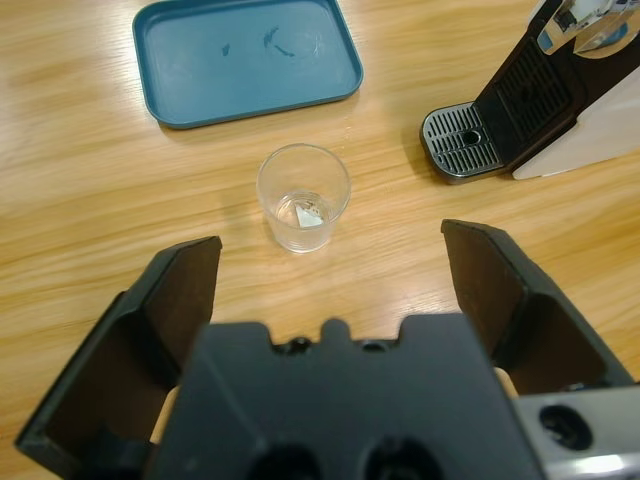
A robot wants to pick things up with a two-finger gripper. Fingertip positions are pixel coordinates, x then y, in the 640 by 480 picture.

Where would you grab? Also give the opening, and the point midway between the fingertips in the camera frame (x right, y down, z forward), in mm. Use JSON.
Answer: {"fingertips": [[251, 183], [355, 194]], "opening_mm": 90, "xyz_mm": [-19, -60, 256]}

